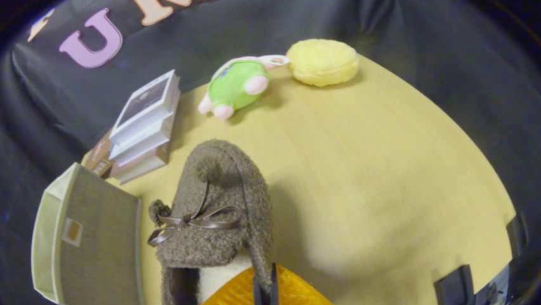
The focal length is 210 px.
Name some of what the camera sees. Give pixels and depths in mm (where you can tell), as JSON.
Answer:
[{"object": "table", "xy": [397, 193], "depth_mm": 249}, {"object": "brown fuzzy shoe", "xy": [216, 218]}]

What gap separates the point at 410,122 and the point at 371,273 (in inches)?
11.79

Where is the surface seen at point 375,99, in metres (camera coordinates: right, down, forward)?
(0.208, -0.132, 0.373)

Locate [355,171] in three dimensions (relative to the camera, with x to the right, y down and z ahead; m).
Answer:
(0.127, 0.029, 0.292)

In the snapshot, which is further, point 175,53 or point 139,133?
point 175,53

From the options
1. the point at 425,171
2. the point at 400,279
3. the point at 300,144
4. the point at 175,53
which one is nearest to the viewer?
the point at 400,279

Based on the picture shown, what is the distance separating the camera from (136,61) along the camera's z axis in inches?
25.33

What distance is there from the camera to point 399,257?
19.0 cm

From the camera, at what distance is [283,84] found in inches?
19.26

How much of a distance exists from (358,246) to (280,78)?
465mm

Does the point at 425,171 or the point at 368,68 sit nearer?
the point at 425,171

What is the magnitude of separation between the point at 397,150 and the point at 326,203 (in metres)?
0.16

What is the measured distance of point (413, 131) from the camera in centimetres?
30.6

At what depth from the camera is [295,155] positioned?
0.34 meters

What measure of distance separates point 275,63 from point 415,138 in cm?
32.7

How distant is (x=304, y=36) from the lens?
66.7 centimetres

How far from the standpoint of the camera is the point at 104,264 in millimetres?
196

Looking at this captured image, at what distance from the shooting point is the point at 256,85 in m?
0.38
